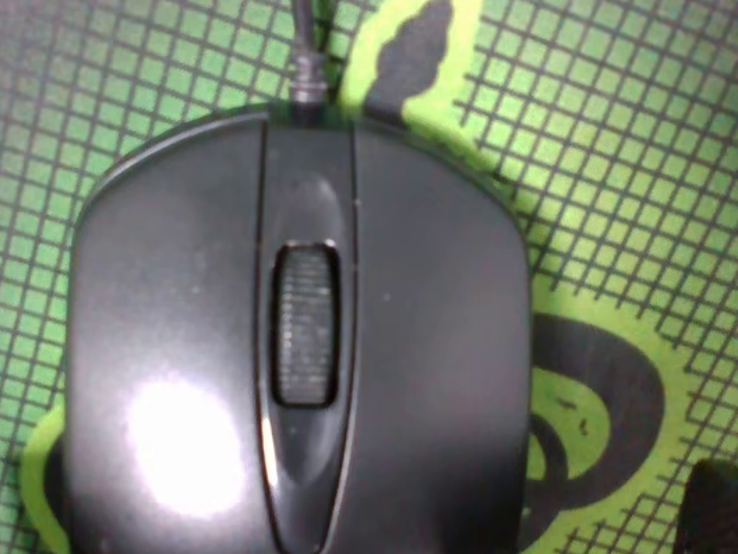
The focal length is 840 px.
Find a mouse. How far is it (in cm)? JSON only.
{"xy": [299, 355], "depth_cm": 9.8}
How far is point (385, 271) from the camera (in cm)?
9.9
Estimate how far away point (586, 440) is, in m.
0.133
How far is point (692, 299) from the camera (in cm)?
12.7
